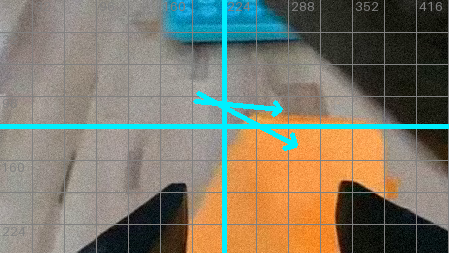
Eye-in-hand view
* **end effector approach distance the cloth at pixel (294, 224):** 10.8 centimeters
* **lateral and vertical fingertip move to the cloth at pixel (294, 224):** Right: 2.7 centimeters / down: 7.6 centimeters
